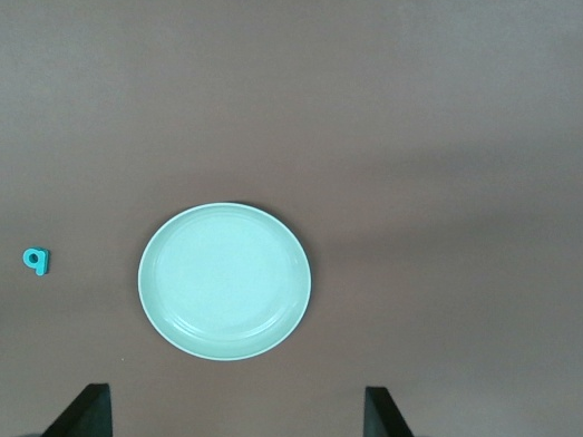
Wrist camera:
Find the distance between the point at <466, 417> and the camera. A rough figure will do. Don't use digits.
six hundred one millimetres
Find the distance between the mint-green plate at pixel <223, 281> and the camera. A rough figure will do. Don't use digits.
five hundred thirteen millimetres
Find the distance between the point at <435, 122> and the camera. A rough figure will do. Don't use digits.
four hundred eighty-nine millimetres
